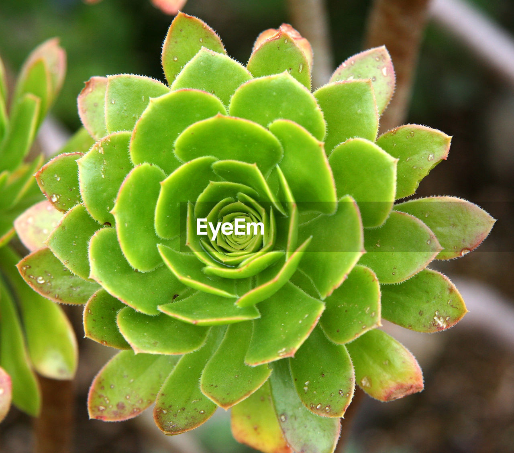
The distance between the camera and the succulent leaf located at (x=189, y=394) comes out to 25 centimetres.
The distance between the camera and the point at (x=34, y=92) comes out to 31 centimetres.
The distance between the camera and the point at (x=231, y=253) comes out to 26 centimetres.
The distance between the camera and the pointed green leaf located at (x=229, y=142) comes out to 24 centimetres.
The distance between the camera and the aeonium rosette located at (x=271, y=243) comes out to 25 centimetres.
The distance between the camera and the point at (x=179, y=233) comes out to 26 centimetres.
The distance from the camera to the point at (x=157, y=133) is 24 centimetres.
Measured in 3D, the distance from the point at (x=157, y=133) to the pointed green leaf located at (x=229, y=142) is 2 centimetres.
